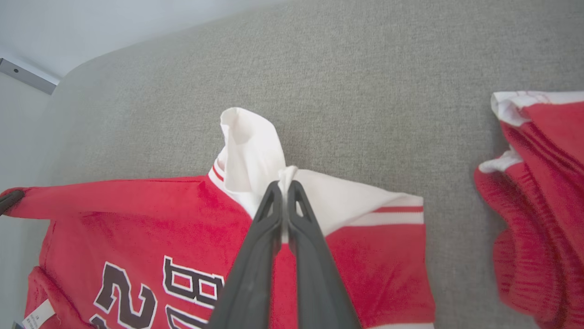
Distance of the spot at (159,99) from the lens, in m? Close to 0.270 m.
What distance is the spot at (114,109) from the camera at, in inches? Looks like 11.9 in.
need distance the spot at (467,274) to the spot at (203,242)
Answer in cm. Looks like 18.3 cm.
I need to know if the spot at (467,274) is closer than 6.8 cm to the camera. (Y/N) N.
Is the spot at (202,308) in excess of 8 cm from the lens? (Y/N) Y.
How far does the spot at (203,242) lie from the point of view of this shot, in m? I'd estimate 0.186 m.
